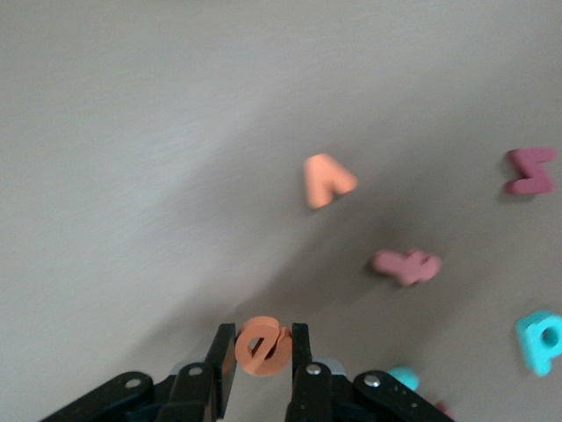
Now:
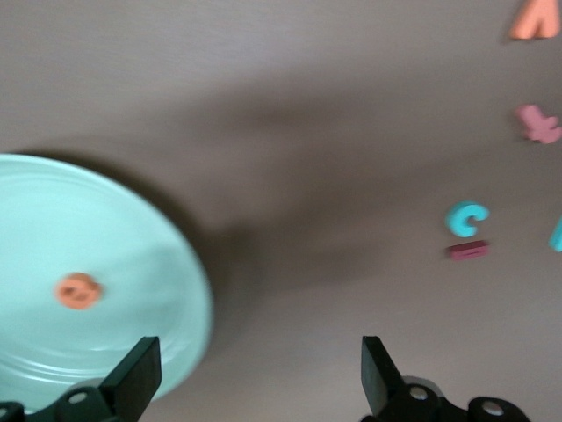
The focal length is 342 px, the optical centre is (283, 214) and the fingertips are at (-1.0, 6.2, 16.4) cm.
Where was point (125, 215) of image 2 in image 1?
out of view
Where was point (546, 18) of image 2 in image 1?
[335, 179]
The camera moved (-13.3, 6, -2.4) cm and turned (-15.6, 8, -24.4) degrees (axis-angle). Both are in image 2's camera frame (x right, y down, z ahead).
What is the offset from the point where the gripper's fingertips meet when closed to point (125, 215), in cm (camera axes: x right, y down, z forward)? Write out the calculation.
Match in image 1: out of view, so can't triangulate
Depth by eye ≈ 21.0 cm
Right of the camera = (x − centre x) × depth ÷ focal length = (125 − 283) × 21.0 ÷ 342 = -9.7 cm
Down from the camera = (y − centre y) × depth ÷ focal length = (215 − 214) × 21.0 ÷ 342 = 0.1 cm
Offset = (right, down, depth) − fingertips = (-9.7, 0.1, 21.0) − (-1.0, 6.2, 16.4) = (-8.7, -6.1, 4.6) cm
Between the fingers? no
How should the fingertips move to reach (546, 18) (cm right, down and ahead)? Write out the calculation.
Match in image 1: (335, 179)
Lens distortion: small
Without the rotation = (335, 179) rotated by (15.6, -8, 24.4) degrees = (320, 100)
Shift in x = 320 − 546 = -226 px
Pixels from centre = 320 − 283 = 37 px
Depth = (focal length × move right − pixels from centre × move ahead) ÷ shift = (342 × (-13.3) − 37 × (-2.4)) ÷ (-226) = (-4548.6 − (-88.8)) ÷ (-226) = -4459.8 ÷ (-226) = 19.7 cm
Right of the camera ≈ 15.3 cm
Down from the camera ≈ -11.4 cm
Offset = (right, down, depth) − fingertips = (15.3, -11.4, 19.7) − (-1.0, 6.2, 16.4) = (16.3, -17.6, 3.3) cm
Between the fingers? no
